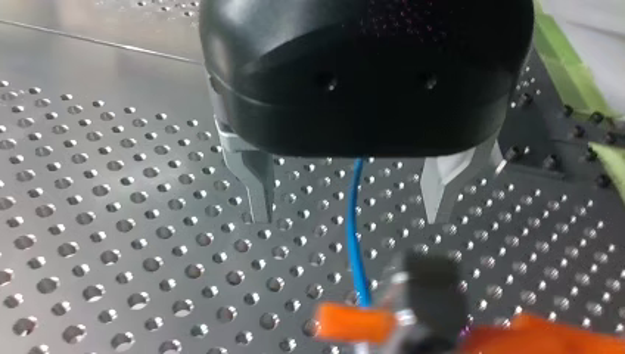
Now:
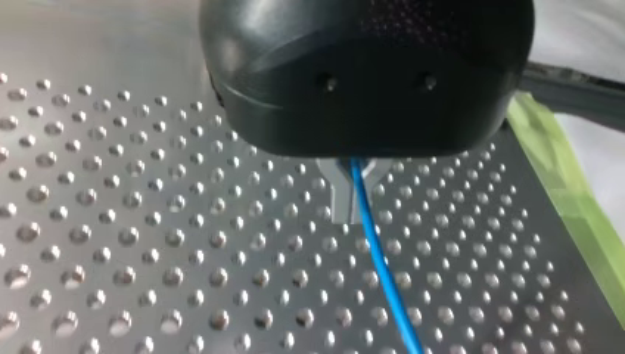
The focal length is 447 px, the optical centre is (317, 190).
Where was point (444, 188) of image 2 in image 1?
[525, 237]
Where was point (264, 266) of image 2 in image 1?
[319, 283]
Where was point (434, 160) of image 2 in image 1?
[516, 208]
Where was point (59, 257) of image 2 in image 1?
[145, 248]
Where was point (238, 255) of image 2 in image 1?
[295, 270]
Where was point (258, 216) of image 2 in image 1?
[321, 238]
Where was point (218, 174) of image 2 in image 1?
[291, 198]
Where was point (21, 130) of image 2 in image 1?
[138, 147]
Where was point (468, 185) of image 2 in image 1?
[554, 237]
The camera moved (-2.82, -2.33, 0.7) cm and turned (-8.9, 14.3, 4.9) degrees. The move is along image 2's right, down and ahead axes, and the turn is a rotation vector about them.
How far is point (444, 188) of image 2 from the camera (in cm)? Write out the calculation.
In image 1: (525, 237)
Lens distortion: small
With the camera's turn undone = (525, 237) rotated by (8.9, -14.3, -4.9) degrees = (401, 154)
Disparity in x = 401 - 444 = -43 px
Pixels from centre = 401 - 317 = 84 px
Depth = (focal length * move right - pixels from centre * move ahead) / disparity = (447 * (-2.82) - 84 * 0.7) / (-43) = (-1260.54 - 58.8) / (-43) = -1319.34 / (-43) = 30.7 cm
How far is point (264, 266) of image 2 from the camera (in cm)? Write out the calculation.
In image 1: (319, 283)
Lens distortion: small
With the camera's turn undone = (319, 283) rotated by (8.9, -14.3, -4.9) degrees = (211, 218)
Disparity in x = 211 - 264 = -53 px
Pixels from centre = 211 - 317 = -106 px
Depth = (focal length * move right - pixels from centre * move ahead) / disparity = (447 * (-2.82) - (-106) * 0.7) / (-53) = (-1260.54 - (-74.2)) / (-53) = -1186.34 / (-53) = 22.4 cm
